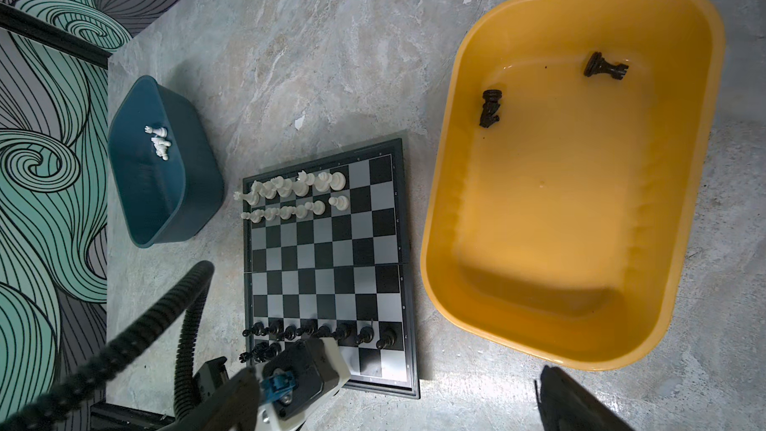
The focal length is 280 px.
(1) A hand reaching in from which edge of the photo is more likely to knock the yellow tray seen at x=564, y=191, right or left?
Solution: right
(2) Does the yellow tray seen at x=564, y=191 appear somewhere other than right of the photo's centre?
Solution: no
